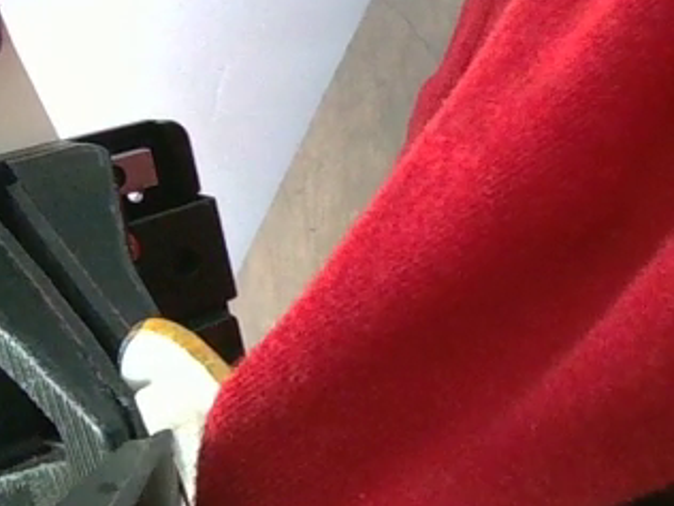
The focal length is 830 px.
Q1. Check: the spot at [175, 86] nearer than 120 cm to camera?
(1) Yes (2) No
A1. (1)

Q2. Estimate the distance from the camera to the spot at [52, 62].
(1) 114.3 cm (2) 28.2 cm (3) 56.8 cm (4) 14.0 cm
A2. (3)

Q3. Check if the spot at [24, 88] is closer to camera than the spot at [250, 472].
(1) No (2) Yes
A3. (1)

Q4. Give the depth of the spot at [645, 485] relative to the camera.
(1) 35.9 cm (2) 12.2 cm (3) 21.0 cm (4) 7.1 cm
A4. (4)

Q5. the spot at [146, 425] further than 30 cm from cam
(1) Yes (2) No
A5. (2)

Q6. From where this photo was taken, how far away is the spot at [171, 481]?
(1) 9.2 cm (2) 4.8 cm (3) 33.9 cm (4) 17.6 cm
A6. (1)

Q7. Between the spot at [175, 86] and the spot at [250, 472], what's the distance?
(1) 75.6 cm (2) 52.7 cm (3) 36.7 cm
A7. (2)

